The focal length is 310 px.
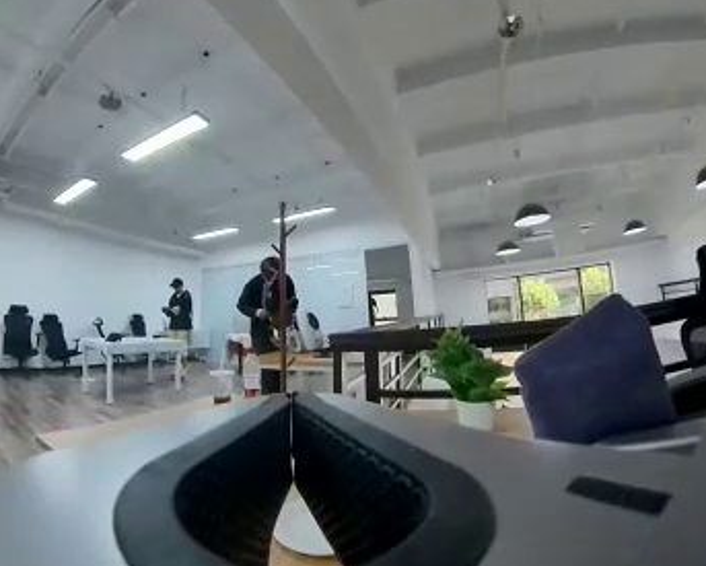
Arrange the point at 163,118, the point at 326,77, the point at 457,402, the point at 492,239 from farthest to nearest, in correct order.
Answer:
the point at 492,239 > the point at 163,118 > the point at 326,77 > the point at 457,402

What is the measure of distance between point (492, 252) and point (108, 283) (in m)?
7.618

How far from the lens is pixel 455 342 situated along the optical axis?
847 mm

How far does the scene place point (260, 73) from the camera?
2.832 metres

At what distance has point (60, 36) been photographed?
4.605 feet

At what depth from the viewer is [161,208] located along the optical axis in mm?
5469

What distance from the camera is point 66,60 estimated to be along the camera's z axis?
163.8 cm

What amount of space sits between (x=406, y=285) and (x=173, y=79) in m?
4.805

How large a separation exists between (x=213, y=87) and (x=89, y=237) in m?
4.064

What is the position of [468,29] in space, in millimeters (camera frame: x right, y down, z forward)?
(1316, -2537, 2605)

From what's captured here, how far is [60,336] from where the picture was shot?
3780mm

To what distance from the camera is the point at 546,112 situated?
4034mm

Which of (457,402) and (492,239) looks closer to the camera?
(457,402)

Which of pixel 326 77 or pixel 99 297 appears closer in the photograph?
pixel 326 77

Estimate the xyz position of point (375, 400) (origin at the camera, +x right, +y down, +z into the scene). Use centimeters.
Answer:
(9.7, 46.1, 122.0)

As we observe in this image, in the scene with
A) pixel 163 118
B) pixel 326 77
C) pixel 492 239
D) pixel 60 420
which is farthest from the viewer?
pixel 492 239

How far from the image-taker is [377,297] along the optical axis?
229.14 inches

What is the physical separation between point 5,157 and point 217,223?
4.183 meters

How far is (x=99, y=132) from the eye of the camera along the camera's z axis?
297.1 cm

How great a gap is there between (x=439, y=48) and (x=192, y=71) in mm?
2717

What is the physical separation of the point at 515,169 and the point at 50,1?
665.9 centimetres

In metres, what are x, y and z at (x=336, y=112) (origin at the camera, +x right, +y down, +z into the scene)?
(-0.063, -0.923, 1.540)

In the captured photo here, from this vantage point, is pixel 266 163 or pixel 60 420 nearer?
pixel 60 420
